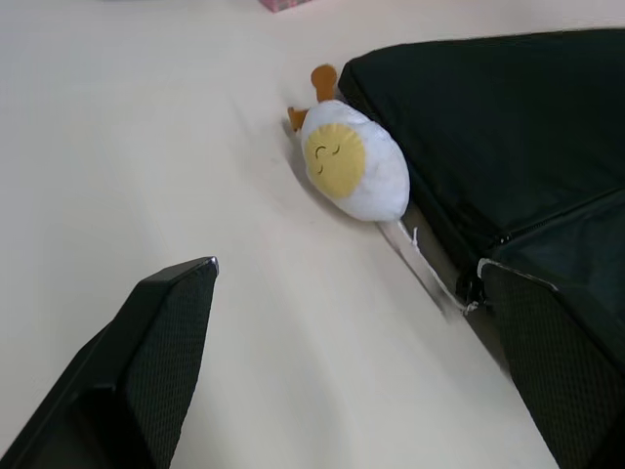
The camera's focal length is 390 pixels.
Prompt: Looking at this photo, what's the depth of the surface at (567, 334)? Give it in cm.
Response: Its depth is about 6.8cm.

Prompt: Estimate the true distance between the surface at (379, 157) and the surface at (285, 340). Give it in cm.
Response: Around 12.2cm, point to point.

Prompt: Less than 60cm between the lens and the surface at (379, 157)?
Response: Yes.

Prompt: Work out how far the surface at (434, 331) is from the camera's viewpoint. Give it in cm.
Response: 22.5cm from the camera.

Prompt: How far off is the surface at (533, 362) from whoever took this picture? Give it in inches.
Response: Depth: 3.1in.

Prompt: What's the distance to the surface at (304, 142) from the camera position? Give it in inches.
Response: About 10.3in.

